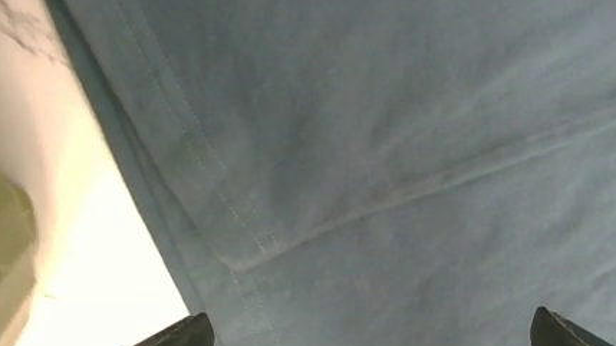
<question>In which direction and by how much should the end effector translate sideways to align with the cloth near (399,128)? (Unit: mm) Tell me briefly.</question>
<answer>My estimate is 12 mm to the right.</answer>
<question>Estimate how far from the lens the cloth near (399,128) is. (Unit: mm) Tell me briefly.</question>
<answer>That's 220 mm.</answer>
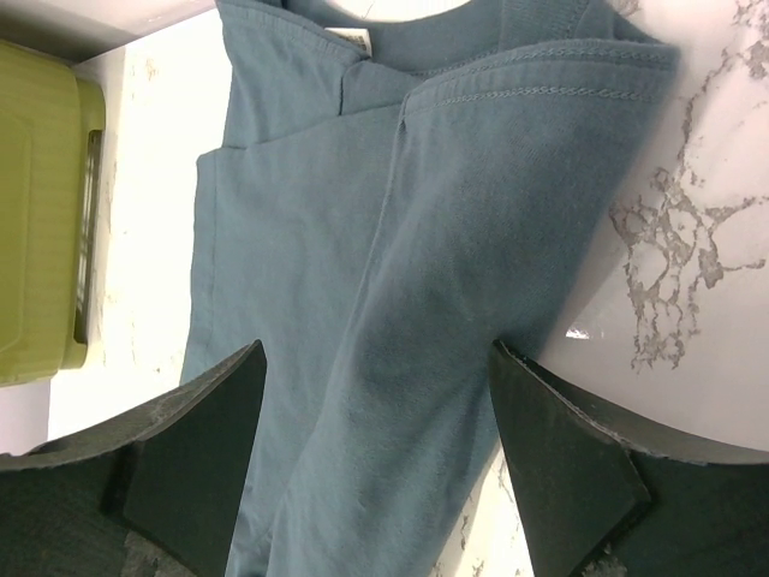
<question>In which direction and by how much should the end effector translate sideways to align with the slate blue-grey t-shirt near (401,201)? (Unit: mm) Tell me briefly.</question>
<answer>My estimate is 9 mm to the right.</answer>
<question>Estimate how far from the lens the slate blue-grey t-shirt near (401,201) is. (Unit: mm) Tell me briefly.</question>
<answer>That's 165 mm.</answer>
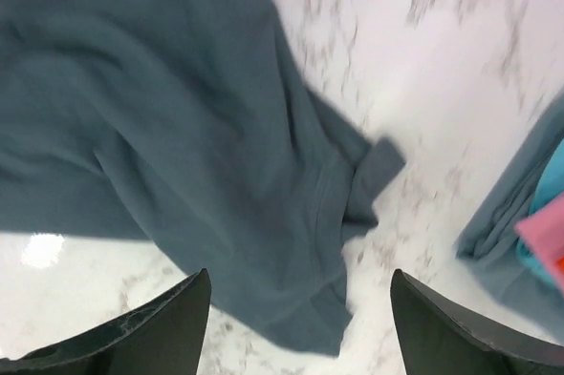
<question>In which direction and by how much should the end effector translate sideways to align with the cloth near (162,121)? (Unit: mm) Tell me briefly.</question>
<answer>My estimate is 105 mm to the left.</answer>
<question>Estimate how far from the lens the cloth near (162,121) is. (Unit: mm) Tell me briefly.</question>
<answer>That's 285 mm.</answer>
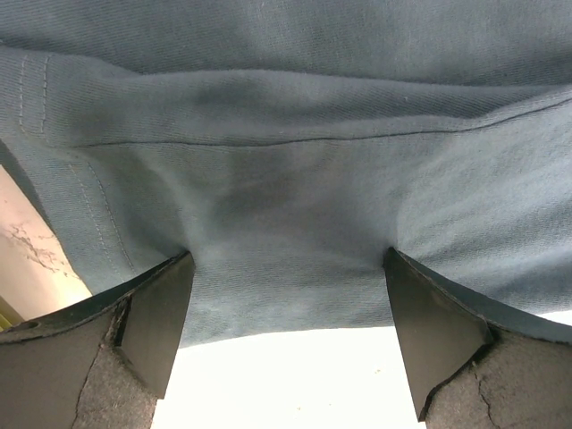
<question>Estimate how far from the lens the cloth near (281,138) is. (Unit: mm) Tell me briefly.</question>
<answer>That's 118 mm.</answer>
